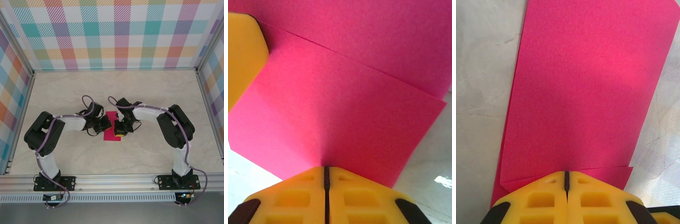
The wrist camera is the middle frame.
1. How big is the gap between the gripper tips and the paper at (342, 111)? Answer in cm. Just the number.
4
